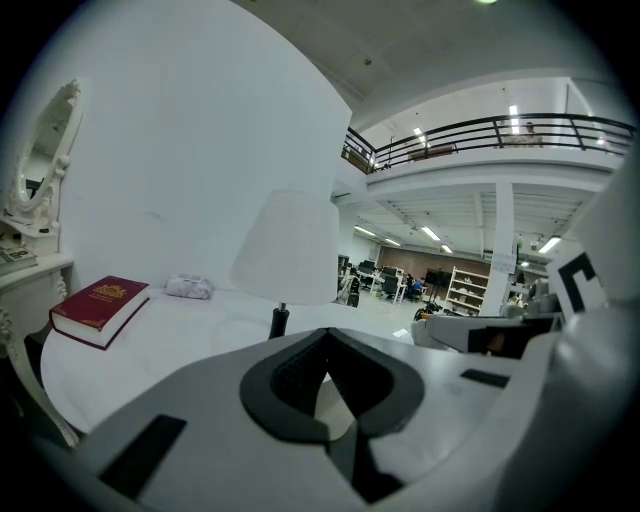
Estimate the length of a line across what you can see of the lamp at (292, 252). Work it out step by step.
Real size ~ 18.8 cm
Endpoints: (241, 289), (337, 221)
Apparent size = sqrt((337 - 241)**2 + (289 - 221)**2) = 118 px
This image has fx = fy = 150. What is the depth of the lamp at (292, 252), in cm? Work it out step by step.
Distance = focal length * real size / apparent size = 150 * 18.8 / 118 = 23.9 cm
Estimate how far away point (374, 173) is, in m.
2.87
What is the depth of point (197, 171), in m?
0.45
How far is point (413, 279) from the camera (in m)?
5.03
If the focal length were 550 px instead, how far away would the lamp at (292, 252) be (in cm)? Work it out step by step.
Distance = focal length * real size / apparent size = 550 * 18.8 / 118 = 87.6 cm
